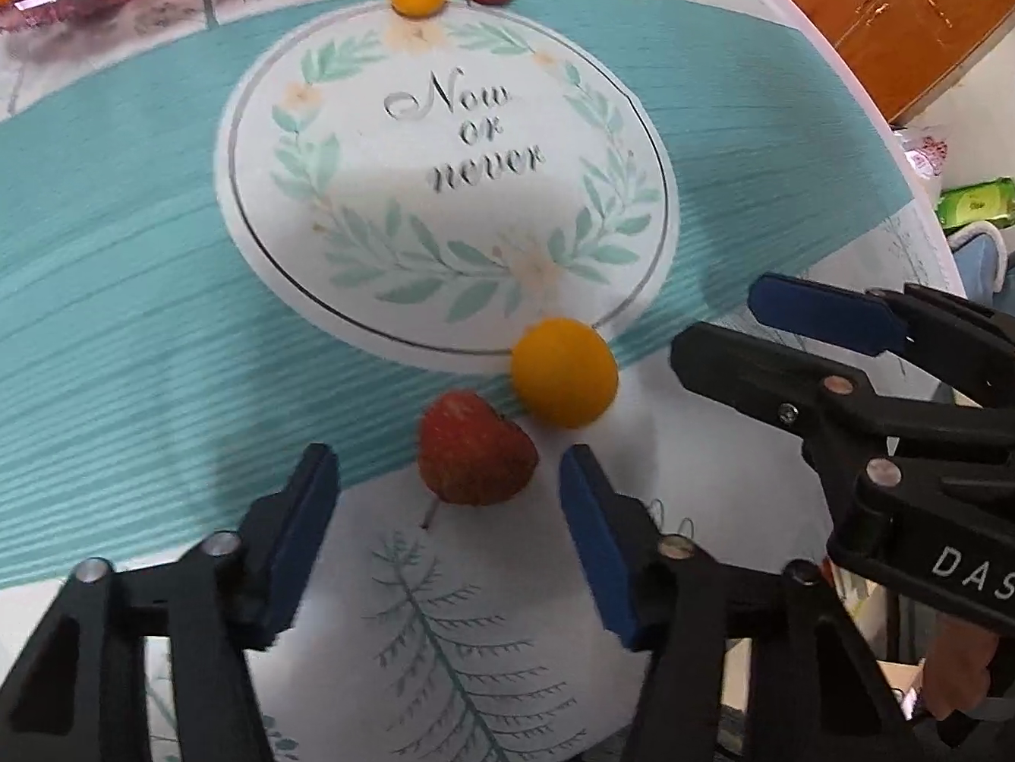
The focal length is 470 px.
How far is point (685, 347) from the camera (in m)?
0.11
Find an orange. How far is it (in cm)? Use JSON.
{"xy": [563, 374], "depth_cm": 12.9}
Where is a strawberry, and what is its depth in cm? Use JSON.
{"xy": [475, 451], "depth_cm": 11.9}
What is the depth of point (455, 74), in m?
0.19
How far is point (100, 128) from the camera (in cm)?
15.5
